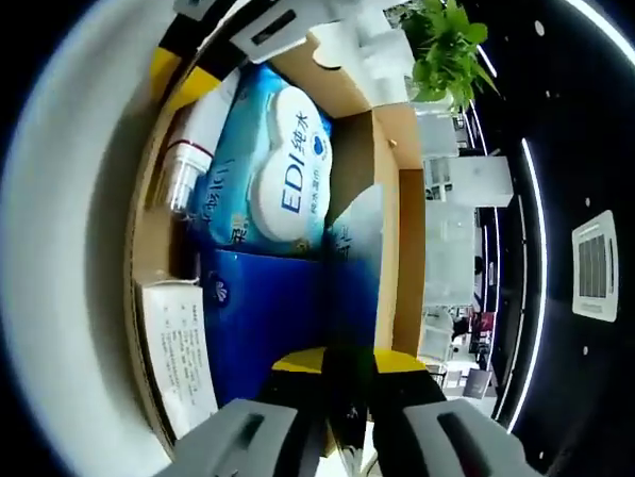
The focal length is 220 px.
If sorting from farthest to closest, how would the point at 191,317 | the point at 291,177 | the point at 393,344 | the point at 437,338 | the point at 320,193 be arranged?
the point at 437,338
the point at 393,344
the point at 320,193
the point at 291,177
the point at 191,317

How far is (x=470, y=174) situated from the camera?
12.377 ft

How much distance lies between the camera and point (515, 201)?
3210 mm

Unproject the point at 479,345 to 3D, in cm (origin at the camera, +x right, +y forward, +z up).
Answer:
(220.9, 225.8, -148.0)

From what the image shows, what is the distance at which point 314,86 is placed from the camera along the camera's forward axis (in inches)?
6.28

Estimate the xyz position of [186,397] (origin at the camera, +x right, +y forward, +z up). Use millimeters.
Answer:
(-57, 64, -65)

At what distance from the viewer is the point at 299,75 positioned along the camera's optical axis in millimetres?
146

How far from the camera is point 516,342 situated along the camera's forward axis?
8.782 ft

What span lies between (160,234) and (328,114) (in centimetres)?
18.0

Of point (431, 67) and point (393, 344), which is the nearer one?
point (393, 344)

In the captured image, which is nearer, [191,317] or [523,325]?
[191,317]

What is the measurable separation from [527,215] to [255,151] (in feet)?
15.594

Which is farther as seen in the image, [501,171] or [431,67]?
[501,171]

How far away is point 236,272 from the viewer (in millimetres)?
109

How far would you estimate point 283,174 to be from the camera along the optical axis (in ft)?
0.424

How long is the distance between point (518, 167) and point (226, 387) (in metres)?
5.024

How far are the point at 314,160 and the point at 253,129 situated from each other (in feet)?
0.175

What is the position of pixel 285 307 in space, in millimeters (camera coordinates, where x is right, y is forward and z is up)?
(-20, 136, -43)

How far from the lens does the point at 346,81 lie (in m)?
0.154

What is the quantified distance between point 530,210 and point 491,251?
1.342 metres

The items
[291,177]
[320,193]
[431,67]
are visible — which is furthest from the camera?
[431,67]

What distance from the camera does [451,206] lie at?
2.749ft

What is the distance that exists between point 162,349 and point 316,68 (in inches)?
7.79
